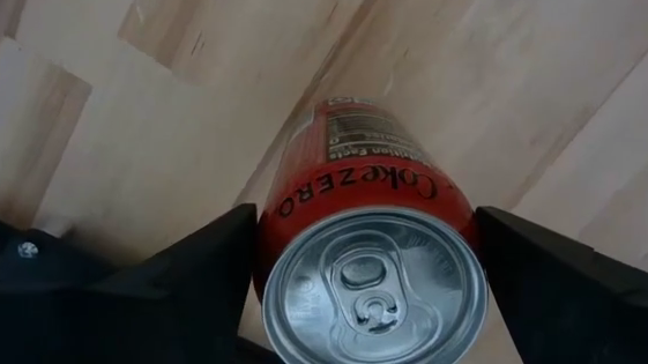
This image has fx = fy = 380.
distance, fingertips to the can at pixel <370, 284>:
0.022 m.
